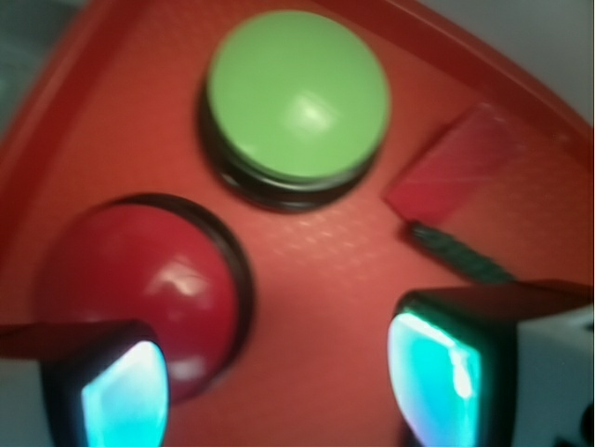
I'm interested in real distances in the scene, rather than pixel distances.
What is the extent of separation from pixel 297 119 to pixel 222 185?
49 millimetres

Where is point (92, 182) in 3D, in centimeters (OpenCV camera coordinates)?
(-8.7, -2.1, 13.7)

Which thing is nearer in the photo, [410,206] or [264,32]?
[264,32]

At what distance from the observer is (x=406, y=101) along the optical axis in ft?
0.521

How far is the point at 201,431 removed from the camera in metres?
0.131

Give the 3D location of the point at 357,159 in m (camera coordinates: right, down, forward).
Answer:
(0.029, -0.026, 0.117)

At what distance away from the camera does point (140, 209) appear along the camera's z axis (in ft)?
0.347

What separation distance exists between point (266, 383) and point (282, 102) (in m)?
0.119

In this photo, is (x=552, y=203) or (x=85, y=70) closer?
(x=85, y=70)

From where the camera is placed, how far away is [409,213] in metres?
0.149

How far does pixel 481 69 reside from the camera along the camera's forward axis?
15.3cm

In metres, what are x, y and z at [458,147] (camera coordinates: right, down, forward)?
(0.085, -0.039, 0.144)

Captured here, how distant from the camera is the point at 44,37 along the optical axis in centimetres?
14.5

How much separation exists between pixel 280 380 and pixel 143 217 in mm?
92

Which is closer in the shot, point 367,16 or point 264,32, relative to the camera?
point 264,32

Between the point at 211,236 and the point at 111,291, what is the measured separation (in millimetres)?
38

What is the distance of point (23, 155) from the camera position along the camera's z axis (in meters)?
0.122

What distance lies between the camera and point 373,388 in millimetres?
141

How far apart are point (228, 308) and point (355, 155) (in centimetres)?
7.4

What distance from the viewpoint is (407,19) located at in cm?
14.9

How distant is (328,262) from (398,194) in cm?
4.8
